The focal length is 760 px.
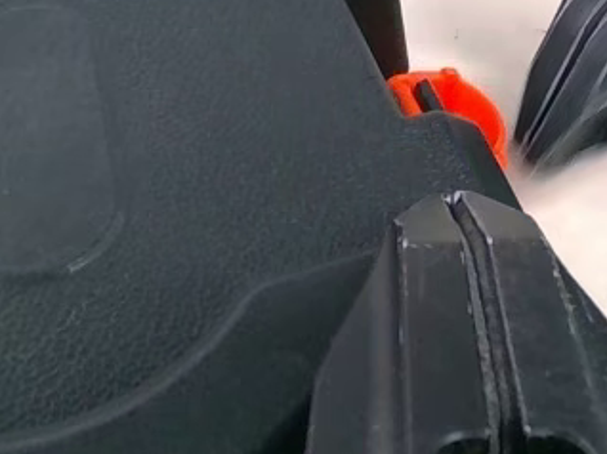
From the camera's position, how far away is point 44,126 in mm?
120

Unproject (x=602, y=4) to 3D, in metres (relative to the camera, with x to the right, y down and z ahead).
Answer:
(0.054, -0.040, 0.129)

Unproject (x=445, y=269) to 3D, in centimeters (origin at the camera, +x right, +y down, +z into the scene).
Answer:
(1.4, 0.4, 7.2)

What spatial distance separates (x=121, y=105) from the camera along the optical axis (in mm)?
121

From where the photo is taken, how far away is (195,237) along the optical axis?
102 millimetres

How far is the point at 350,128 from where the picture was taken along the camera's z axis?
4.41 inches

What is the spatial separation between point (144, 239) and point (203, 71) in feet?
0.111

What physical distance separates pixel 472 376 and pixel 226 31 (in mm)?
84

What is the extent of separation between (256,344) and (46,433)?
25 millimetres

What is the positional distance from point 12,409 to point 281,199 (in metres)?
0.041

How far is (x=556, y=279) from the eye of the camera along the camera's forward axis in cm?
6.9

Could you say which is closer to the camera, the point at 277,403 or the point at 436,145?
the point at 277,403

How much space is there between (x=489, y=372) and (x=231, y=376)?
0.116 ft

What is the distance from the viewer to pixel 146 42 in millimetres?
128

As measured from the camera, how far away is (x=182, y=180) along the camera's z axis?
0.108 metres

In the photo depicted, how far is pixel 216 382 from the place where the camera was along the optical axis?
0.287 feet

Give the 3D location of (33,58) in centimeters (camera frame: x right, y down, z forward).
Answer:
(-4.4, -2.8, 12.8)

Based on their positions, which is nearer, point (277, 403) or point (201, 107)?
point (277, 403)

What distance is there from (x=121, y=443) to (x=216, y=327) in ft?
0.053

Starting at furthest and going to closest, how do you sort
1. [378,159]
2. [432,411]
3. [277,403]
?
1. [378,159]
2. [277,403]
3. [432,411]

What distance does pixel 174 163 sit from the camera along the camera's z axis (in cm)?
11.1

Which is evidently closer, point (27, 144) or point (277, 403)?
point (277, 403)

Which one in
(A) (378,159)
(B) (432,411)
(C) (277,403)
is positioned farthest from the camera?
(A) (378,159)
